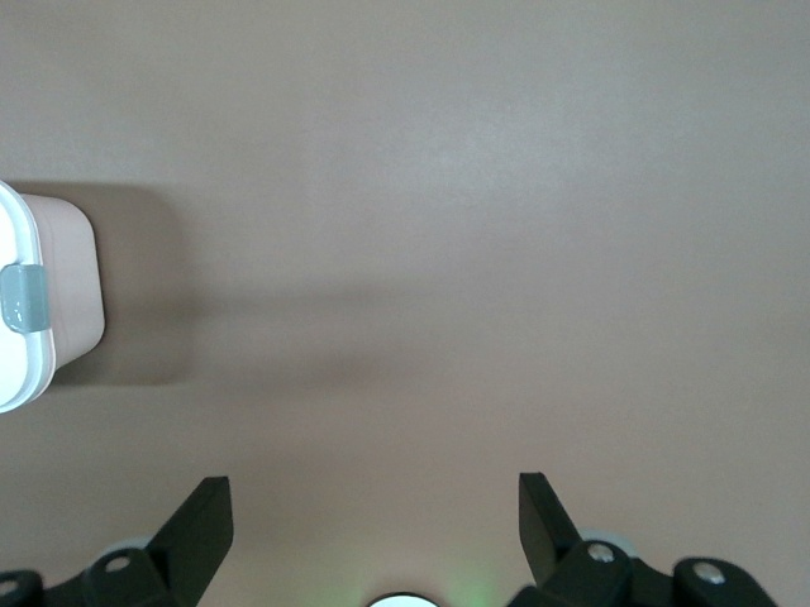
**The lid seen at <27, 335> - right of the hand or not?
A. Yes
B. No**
B

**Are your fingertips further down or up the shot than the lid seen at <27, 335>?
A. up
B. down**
B

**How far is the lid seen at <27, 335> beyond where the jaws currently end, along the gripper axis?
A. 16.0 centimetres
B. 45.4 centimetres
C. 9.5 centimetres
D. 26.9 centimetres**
D

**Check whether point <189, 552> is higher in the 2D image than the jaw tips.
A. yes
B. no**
B

